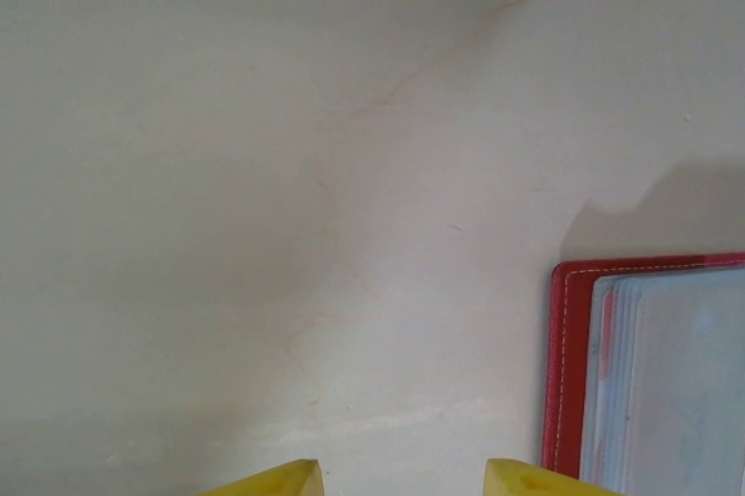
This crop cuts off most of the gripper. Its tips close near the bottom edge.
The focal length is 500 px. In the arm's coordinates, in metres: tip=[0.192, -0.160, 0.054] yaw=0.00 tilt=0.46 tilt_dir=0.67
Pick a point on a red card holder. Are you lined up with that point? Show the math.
Red card holder: at (574, 279)
Spot straight below the gripper: (347, 409)
Gap right in the picture ~ 0.066 m
Gap up in the picture ~ 0.032 m
Picture right, in the arm's axes = (cos(yaw), sin(yaw)) = (cos(0.00), sin(0.00)) = (1.000, 0.000)
Picture up, in the arm's axes = (-sin(yaw), cos(yaw)) = (0.000, 1.000)
Move = gap right * picture right + gap up * picture up = 0.066 * (1.000, 0.000) + 0.032 * (0.000, 1.000) = (0.066, 0.032) m
New position = tip + move = (0.192, -0.160) + (0.066, 0.032) = (0.258, -0.128) m
Distance to move = sqrt(0.066**2 + 0.032**2) = 0.073 m
Lined up (within 0.02 m)? 0.073 >= 0.02, so no
